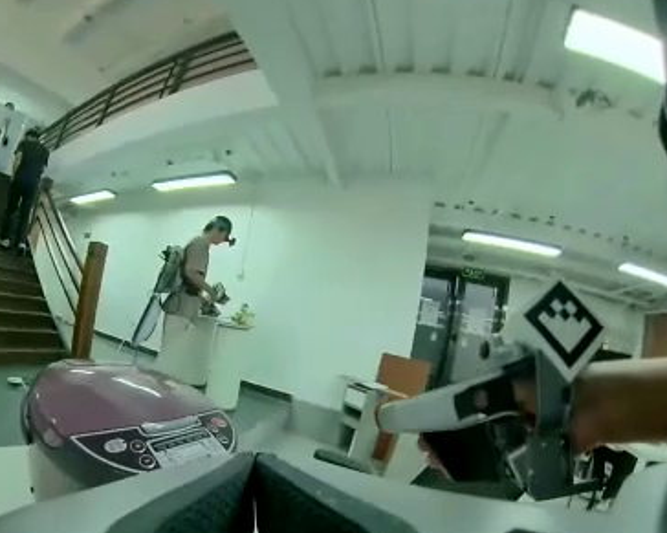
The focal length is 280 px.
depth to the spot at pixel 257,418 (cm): 198
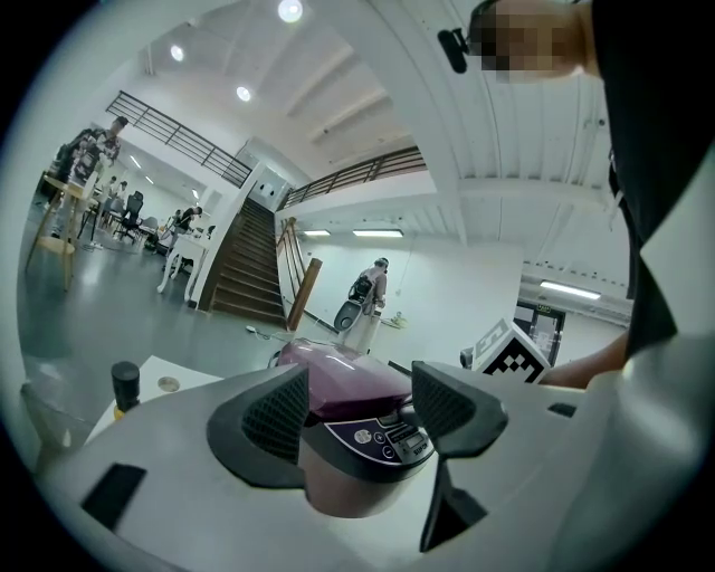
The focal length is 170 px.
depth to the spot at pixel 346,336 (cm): 220
